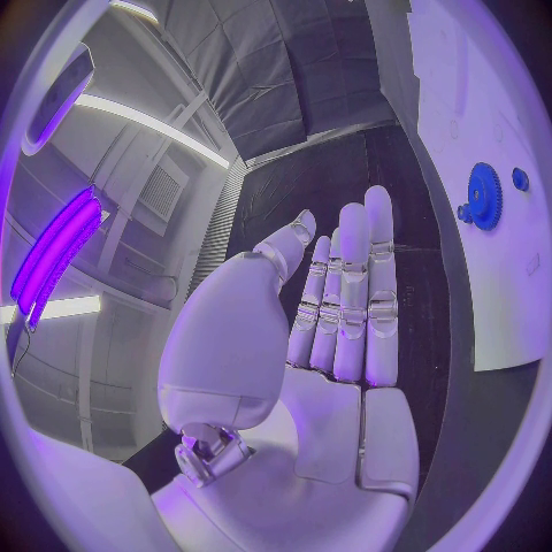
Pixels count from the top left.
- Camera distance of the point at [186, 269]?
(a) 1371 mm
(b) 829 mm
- a
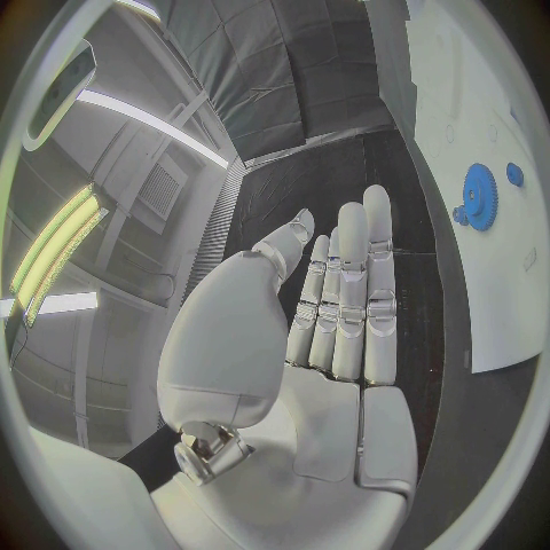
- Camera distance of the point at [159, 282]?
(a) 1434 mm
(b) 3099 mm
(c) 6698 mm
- a
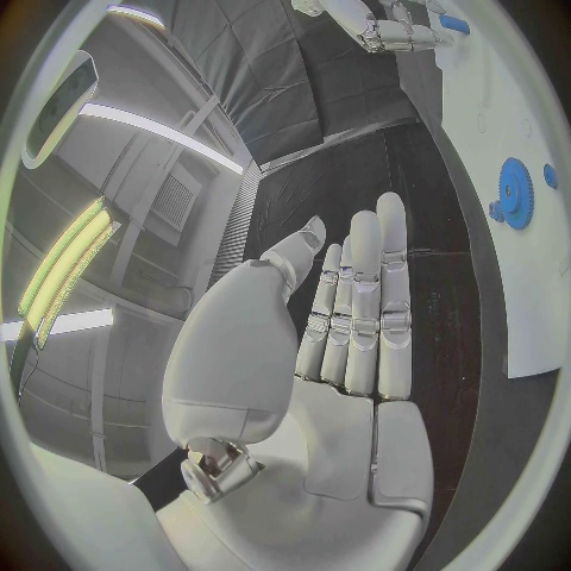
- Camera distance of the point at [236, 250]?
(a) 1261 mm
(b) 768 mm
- a
